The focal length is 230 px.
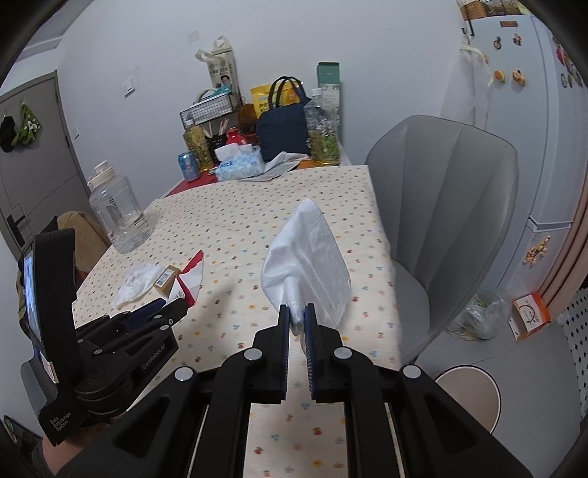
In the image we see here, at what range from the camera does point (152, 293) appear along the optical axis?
1.062 ft

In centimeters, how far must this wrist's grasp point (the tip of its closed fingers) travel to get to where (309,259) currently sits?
4.7

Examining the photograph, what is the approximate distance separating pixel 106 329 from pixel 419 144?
0.739 metres

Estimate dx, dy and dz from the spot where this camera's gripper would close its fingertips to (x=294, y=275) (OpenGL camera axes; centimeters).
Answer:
(-0.1, 2.1, -1.8)

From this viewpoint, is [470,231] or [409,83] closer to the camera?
[470,231]

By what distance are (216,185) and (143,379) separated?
2.013 ft

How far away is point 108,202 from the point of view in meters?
0.376

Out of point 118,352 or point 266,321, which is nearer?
point 118,352

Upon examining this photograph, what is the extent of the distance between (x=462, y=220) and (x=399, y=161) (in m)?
0.256

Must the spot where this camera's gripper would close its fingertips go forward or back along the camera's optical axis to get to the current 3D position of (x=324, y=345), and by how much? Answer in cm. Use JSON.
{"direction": "back", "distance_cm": 4.2}

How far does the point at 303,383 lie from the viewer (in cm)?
19.2

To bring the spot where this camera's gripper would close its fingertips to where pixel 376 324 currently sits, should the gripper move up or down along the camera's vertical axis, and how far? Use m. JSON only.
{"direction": "down", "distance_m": 0.043}

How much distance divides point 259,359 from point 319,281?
0.326ft

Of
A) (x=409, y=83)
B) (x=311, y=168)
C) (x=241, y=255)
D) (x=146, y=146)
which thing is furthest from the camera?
(x=146, y=146)

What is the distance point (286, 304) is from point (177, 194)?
2.316 feet

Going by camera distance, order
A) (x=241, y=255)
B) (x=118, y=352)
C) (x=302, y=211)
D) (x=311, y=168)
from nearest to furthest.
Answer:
(x=118, y=352)
(x=302, y=211)
(x=241, y=255)
(x=311, y=168)

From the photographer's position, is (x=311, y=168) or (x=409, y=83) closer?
(x=311, y=168)

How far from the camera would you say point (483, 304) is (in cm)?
71.6

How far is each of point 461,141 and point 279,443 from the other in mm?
675

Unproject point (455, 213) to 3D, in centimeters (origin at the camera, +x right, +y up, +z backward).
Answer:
(39.4, 9.5, -44.1)

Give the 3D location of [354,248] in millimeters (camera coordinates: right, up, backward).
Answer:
(90, 5, -327)

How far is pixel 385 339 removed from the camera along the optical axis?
0.211 metres

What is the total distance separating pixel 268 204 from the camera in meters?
0.480

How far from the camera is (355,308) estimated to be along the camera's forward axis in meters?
0.248

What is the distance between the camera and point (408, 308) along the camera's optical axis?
54.9 cm

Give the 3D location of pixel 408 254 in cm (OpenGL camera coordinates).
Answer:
(36.1, -0.9, -64.4)

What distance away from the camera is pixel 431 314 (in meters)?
0.504
